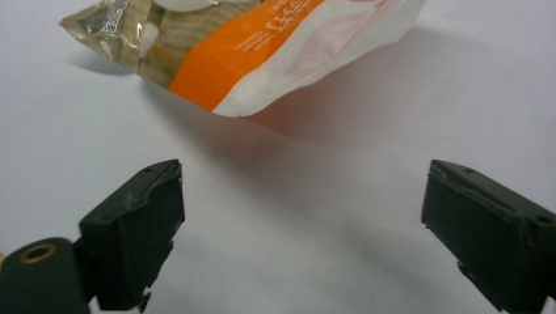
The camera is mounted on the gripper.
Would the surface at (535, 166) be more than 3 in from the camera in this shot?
Yes.
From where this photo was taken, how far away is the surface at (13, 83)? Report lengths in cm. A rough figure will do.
19 cm.
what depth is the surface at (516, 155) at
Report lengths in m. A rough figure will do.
0.14 m.
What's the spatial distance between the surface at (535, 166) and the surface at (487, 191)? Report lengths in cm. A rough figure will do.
10 cm.
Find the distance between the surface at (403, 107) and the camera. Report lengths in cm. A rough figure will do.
16 cm.
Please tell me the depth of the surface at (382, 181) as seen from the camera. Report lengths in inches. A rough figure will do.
6 in.
